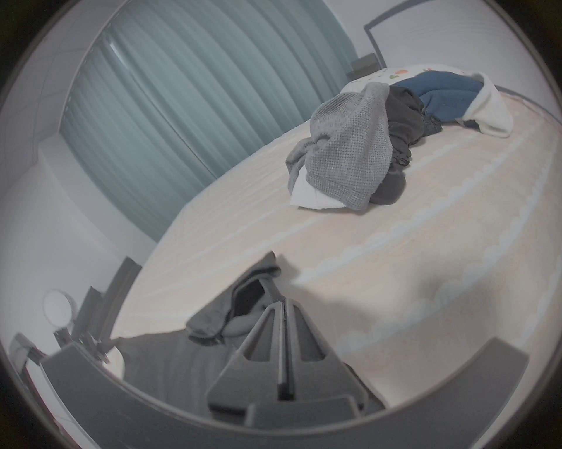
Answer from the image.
Q1. camera to pixel (314, 226) distance pls
Give it in millimeters. Number only.
A1. 201

Q2. Of pixel (359, 321) and pixel (207, 104), is the latter farther from the camera? Answer yes or no.
A2. yes

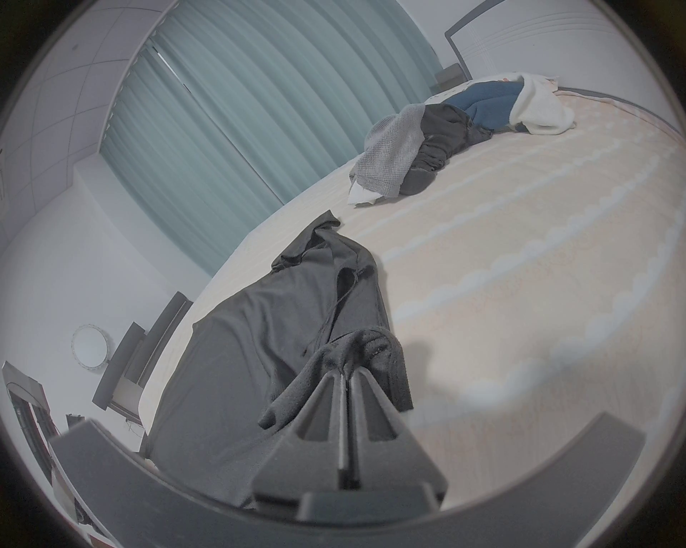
Q3. camera to pixel (355, 244) distance pls
Give it in millimeters. Number only.
A3. 209

Q4. Of pixel (261, 207) and pixel (333, 255), is the latter farther from the camera? Answer yes or no.
A4. no

